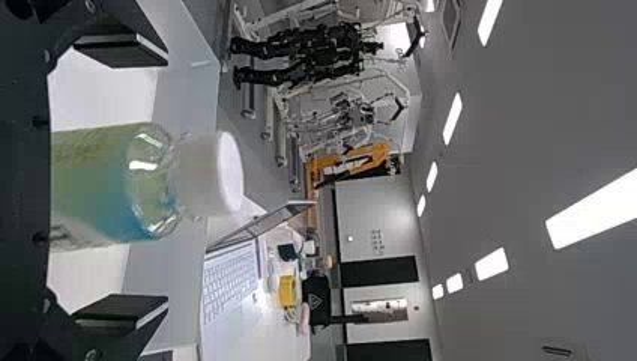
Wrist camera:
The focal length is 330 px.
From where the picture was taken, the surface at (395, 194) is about 7.141 m away.
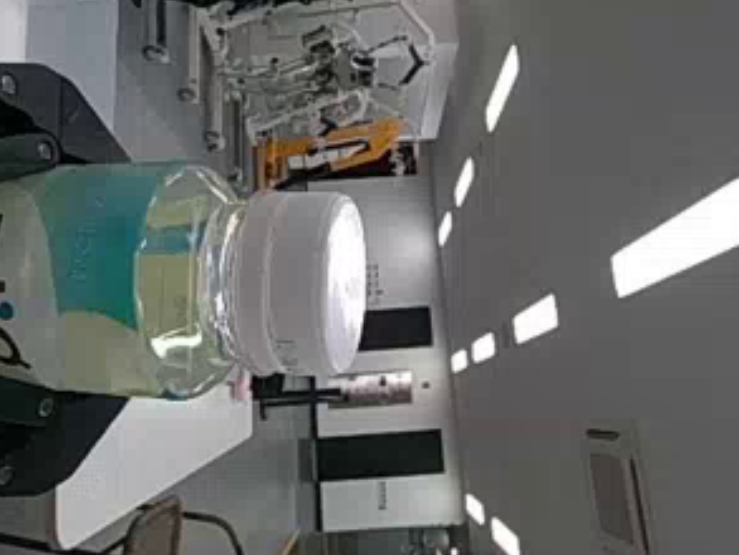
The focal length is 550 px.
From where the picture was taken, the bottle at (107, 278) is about 0.105 m away.
